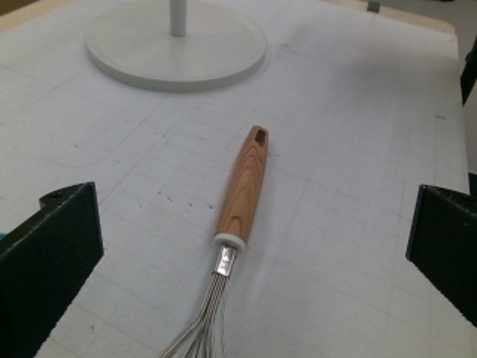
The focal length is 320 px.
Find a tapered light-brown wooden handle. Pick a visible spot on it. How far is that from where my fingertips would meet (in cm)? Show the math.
Where the fingertips would meet: at (249, 200), depth ≈ 11.4 cm
Tapered light-brown wooden handle: at (234, 221), depth ≈ 20.0 cm
Ahead = object depth - fingertip depth = 20.0 - 11.4 = 8.6 cm
Right of the fingertips ≈ -0.2 cm
Down from the fingertips ≈ 1.9 cm
Distance = √(ahead² + right² + down²) = √(8.6² + (-0.2)² + 1.9²) = 8.8 cm
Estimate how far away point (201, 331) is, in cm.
17.7
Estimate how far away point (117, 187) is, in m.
0.238
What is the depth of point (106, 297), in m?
0.185
